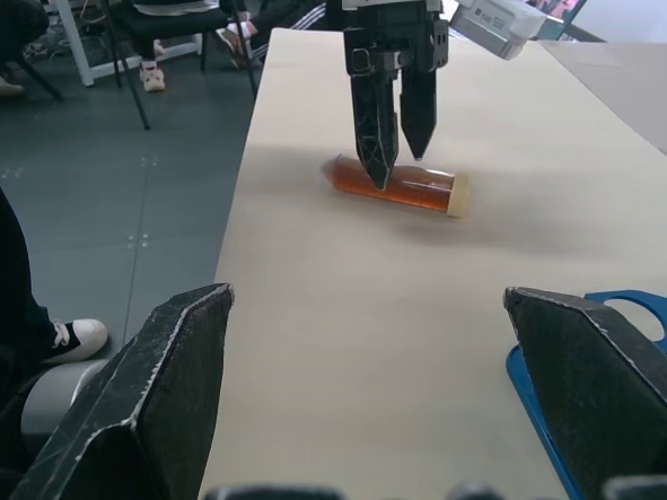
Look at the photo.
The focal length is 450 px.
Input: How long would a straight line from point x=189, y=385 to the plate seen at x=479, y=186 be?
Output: I don't see the plate anywhere in the frame.
Input: Give the pixel coordinates of the tube.
Output: x=428, y=190
